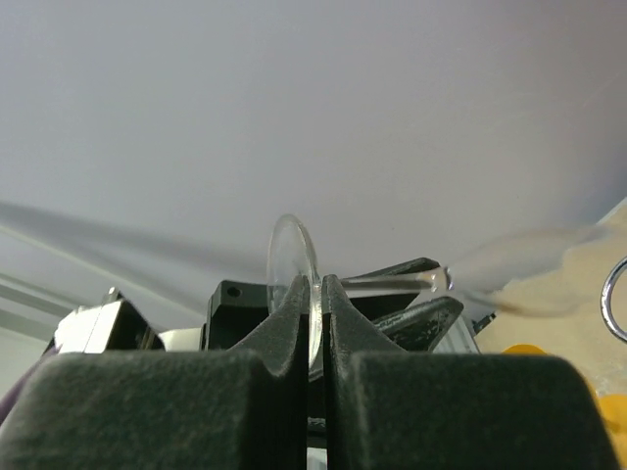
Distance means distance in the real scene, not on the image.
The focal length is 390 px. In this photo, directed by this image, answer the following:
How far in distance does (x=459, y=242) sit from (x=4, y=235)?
0.80 metres

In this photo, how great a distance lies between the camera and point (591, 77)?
0.47 metres

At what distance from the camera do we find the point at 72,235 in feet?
2.22

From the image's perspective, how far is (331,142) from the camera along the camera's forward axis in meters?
0.54

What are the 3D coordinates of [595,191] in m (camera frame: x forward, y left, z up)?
(0.561, -0.406, 0.072)

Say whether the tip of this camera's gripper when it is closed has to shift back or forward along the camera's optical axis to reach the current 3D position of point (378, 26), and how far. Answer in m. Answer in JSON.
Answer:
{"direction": "forward", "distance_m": 0.302}

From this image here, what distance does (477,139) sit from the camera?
1.711 feet

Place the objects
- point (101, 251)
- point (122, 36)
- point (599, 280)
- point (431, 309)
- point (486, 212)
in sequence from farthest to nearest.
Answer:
point (101, 251)
point (486, 212)
point (599, 280)
point (122, 36)
point (431, 309)

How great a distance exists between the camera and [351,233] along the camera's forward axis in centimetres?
63.6

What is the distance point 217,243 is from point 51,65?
0.34 m

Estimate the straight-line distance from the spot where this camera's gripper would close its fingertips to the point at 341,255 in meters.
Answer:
0.52

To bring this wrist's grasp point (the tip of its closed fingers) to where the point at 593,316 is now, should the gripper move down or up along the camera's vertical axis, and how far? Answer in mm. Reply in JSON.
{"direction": "down", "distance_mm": 85}

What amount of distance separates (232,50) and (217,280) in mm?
405

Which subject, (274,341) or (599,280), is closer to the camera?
(274,341)

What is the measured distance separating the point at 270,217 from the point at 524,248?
415mm

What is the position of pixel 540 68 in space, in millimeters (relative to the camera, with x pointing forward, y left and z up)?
(470, -272, 213)

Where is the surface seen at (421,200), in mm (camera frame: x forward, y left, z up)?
(581, -153, 60)

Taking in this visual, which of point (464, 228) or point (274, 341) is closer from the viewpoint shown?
point (274, 341)

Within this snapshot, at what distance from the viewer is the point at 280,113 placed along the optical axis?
0.52 meters

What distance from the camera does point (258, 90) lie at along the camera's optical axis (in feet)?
1.66

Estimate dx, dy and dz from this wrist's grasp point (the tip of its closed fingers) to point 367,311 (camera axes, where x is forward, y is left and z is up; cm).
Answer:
(6.1, -2.7, -2.3)

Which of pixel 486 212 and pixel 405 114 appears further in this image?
pixel 486 212

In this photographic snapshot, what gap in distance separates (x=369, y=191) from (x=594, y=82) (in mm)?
315

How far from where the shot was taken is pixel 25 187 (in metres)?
0.62

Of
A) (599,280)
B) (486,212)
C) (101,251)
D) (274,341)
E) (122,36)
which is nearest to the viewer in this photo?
(274,341)

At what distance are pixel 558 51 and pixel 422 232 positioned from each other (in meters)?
0.29

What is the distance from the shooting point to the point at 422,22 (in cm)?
44.4
